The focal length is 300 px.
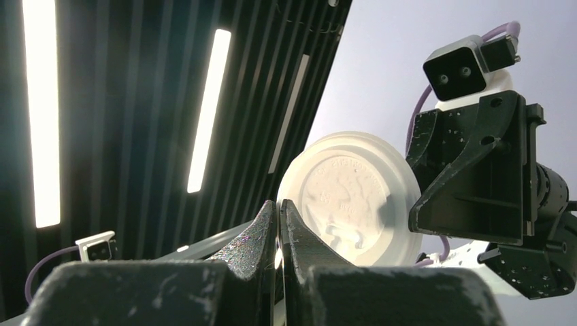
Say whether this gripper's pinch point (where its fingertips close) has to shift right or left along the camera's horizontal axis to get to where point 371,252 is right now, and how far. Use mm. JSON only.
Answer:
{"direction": "right", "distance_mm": 50}

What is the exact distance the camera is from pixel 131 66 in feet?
5.18

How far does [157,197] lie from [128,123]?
1.803 feet

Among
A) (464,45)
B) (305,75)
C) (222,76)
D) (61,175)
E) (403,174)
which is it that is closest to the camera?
(403,174)

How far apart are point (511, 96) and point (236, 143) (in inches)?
89.30

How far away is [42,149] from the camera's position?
1234mm

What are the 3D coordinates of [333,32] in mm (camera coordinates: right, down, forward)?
(438, -1315, 2896)

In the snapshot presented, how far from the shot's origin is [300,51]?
265.1cm

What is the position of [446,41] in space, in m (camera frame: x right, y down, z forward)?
(0.376, -0.297, 0.697)

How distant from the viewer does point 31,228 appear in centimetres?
145.9

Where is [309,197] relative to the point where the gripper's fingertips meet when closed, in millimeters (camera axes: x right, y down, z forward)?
(16, -2, 17)

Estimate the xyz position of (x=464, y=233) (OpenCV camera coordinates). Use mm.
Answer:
(102, 40, 170)

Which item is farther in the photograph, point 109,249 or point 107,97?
point 107,97

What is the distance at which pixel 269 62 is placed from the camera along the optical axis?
2.40m

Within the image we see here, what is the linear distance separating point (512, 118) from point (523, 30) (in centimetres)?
58.5

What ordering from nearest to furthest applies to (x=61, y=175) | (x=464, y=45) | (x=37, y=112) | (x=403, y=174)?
(x=403, y=174) < (x=464, y=45) < (x=37, y=112) < (x=61, y=175)

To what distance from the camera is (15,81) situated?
4.044 ft

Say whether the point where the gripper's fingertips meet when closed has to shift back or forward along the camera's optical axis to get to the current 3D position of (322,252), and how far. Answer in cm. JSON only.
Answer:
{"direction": "back", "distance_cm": 6.7}

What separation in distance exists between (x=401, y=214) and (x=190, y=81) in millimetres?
1931

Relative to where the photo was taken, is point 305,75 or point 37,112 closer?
point 37,112

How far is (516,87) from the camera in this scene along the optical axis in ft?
2.02

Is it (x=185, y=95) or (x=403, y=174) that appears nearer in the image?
(x=403, y=174)

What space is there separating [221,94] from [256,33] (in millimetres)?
543

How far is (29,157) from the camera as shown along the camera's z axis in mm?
1359

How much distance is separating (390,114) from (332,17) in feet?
8.01

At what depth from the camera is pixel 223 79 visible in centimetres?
208.0

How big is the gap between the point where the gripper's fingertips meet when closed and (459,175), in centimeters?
11.0
